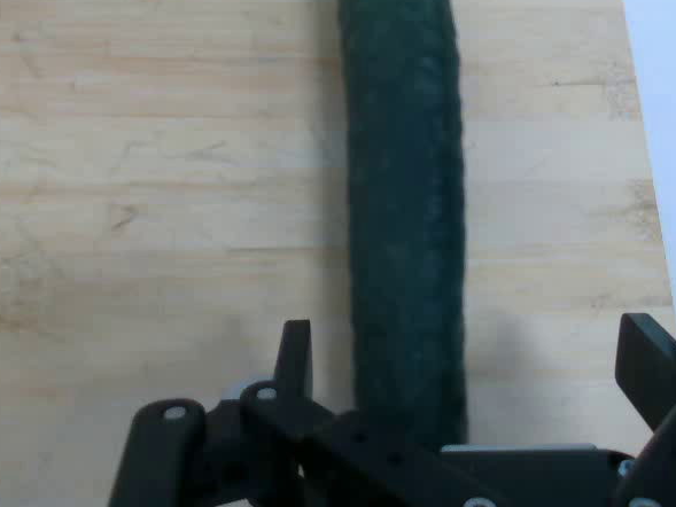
What's the range from the camera to the point at (x=140, y=267) (m)?
=> I'd say 0.220 metres.
Need depth of the point at (x=344, y=55) from the camera. Report lengths in m.
=> Roughly 0.219 metres.
Is the point at (x=645, y=182) out past 0.49 metres from the camera?
=> no
